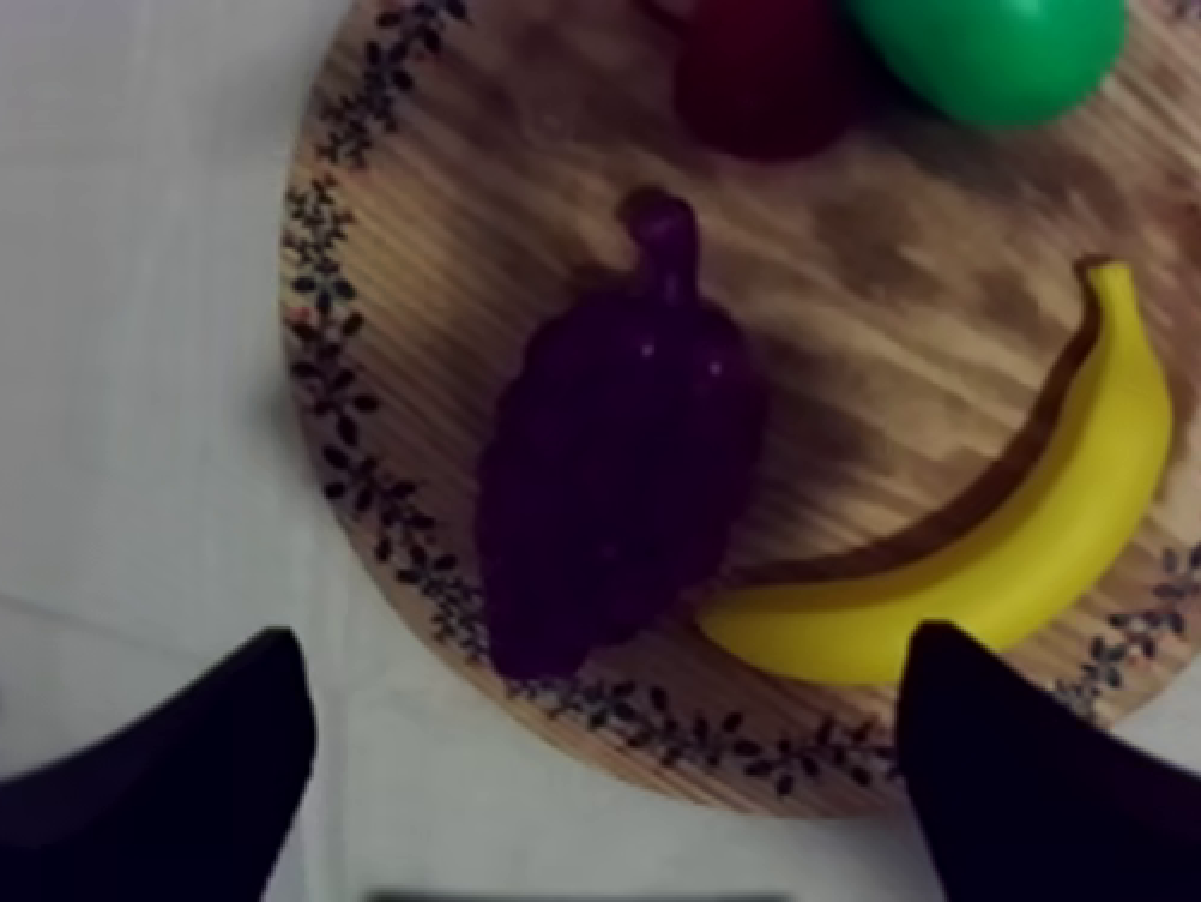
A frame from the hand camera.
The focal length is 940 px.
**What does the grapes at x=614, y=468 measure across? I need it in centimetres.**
6.2 cm

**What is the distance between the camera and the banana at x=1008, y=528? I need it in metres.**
0.221 m

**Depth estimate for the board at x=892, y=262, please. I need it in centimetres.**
23.5 cm

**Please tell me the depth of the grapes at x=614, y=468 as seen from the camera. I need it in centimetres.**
20.9 cm

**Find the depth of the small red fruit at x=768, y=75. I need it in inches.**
7.6 in

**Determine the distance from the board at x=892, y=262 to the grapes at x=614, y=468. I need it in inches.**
3.7 in

